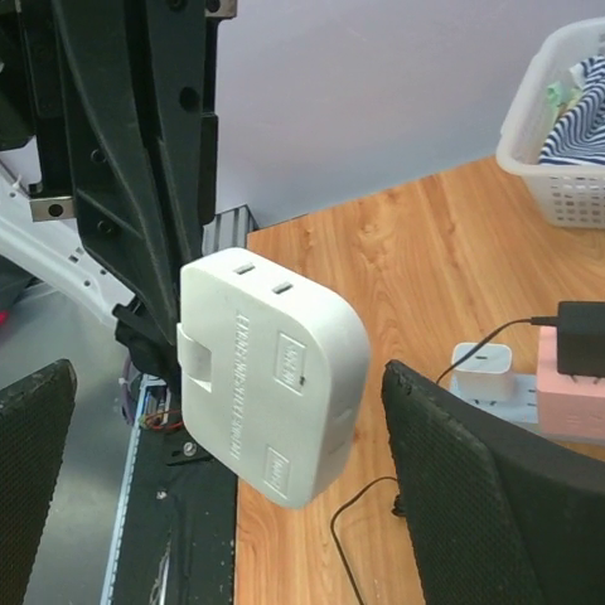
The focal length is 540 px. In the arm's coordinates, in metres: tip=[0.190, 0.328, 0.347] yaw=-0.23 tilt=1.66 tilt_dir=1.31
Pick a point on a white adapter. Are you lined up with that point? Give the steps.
White adapter: at (271, 333)
Where the gripper would land if lowered straight down: (227, 370)
Offset right in the picture ≈ 0.019 m
Offset up in the picture ≈ -0.008 m (as if seen from straight overhead; perspective puts the point's pixel above the landing spot)
Picture right, in the arm's axes = (cos(yaw), sin(yaw)) = (cos(-0.23), sin(-0.23)) = (0.974, -0.228)
Picture up, in the arm's axes = (-sin(yaw), cos(yaw)) = (0.228, 0.974)
Move = offset right · picture right + offset up · picture up = 0.019 · (0.974, -0.228) + (-0.008) · (0.228, 0.974) = (0.017, -0.012) m
Goal = tip + move = (0.190, 0.328) + (0.017, -0.012) = (0.207, 0.316) m
Distance to move = √(0.017² + (-0.012)²) = 0.021 m
Lined up (within 0.02 m)? 0.021 ≥ 0.02, so no
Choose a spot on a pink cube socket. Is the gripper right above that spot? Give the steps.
Pink cube socket: at (586, 406)
Where the gripper would land if lowered straight down: (227, 370)
Offset right in the picture ≈ 0.152 m
Offset up in the picture ≈ 0.115 m (as if seen from straight overhead; perspective puts the point's pixel below the landing spot)
Picture right, in the arm's axes = (cos(yaw), sin(yaw)) = (cos(-0.23), sin(-0.23)) = (0.974, -0.228)
Picture up, in the arm's axes = (-sin(yaw), cos(yaw)) = (0.228, 0.974)
Move = offset right · picture right + offset up · picture up = 0.152 · (0.974, -0.228) + 0.115 · (0.228, 0.974) = (0.174, 0.077) m
Goal = tip + move = (0.190, 0.328) + (0.174, 0.077) = (0.364, 0.405) m
Distance to move = √(0.174² + 0.077²) = 0.190 m
Lined up (within 0.02 m)? 0.190 ≥ 0.02, so no
